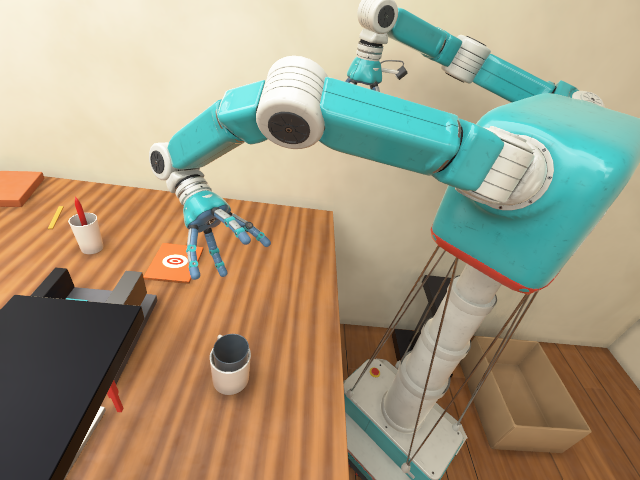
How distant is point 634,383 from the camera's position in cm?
193.9

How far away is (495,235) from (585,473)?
159.8 centimetres

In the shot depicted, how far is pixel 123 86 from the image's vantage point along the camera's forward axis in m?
1.183

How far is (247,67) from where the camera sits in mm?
1148

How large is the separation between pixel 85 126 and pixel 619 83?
1898 mm

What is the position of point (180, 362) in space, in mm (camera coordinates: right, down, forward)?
(-331, 291, 818)

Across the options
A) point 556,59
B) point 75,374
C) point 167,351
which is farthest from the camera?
point 556,59

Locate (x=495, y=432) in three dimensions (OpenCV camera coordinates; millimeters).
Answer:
(772, 847, 1514)

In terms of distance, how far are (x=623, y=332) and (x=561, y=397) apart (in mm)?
820

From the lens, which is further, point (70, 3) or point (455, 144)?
point (70, 3)

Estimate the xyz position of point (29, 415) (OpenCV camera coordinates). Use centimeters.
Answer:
(-32.3, 19.5, 38.3)

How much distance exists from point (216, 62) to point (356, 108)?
889 mm

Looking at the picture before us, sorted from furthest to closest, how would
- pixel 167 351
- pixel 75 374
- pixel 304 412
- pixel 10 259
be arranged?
pixel 10 259
pixel 167 351
pixel 304 412
pixel 75 374

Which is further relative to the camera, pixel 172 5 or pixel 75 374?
pixel 172 5

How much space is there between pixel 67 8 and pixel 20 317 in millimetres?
1052

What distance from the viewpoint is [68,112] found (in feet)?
4.056

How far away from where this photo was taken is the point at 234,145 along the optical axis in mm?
553

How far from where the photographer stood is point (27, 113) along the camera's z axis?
123.8 centimetres

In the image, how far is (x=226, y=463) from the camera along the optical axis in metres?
0.669

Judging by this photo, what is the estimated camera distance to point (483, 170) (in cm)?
49.2

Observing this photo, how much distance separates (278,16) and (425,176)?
30.72 inches

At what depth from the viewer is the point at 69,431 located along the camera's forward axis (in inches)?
14.81

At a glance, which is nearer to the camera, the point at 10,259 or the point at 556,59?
the point at 10,259
